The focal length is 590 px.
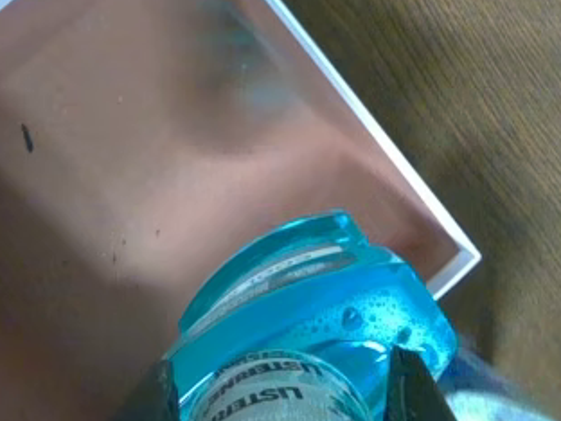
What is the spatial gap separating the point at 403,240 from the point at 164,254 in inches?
4.85

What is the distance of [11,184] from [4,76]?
0.054 meters

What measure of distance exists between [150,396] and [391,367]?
1.44 inches

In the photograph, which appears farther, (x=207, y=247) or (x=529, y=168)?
(x=529, y=168)

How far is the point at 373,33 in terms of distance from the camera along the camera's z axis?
0.307m

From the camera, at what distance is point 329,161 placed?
12.20 inches

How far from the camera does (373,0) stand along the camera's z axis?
1.000 ft

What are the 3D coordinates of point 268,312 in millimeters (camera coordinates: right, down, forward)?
(-2, 19, 111)

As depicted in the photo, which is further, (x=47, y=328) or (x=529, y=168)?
(x=529, y=168)

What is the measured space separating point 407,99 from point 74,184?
0.181m

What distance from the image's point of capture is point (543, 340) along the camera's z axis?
35.1 cm

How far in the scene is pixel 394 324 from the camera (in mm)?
115

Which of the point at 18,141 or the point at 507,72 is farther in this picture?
the point at 507,72

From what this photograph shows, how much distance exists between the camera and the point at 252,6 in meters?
0.258

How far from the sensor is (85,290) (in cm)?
30.2

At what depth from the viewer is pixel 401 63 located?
0.312m

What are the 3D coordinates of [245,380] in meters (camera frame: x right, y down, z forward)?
(-0.005, 0.025, 0.089)

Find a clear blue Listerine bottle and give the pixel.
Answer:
(306, 299)
